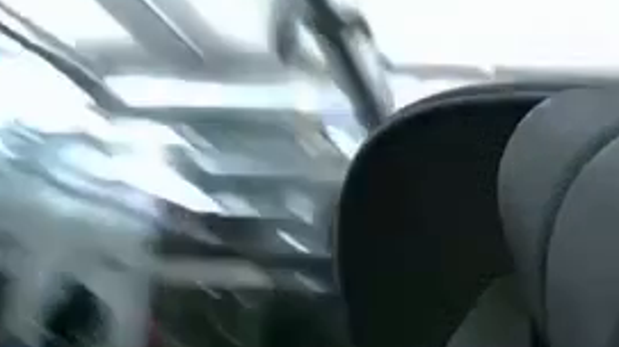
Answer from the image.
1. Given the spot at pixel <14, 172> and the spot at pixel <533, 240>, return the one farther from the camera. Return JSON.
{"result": "spot at pixel <14, 172>"}
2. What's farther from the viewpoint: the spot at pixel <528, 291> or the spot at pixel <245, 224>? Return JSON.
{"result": "spot at pixel <245, 224>"}
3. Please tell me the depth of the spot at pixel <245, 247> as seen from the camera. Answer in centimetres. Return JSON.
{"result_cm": 525.5}
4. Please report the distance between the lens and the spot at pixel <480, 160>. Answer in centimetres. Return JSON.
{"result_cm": 13.4}
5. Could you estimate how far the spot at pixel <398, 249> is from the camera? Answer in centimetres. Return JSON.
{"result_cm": 14.6}
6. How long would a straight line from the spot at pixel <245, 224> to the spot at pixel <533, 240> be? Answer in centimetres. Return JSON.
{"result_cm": 520.2}
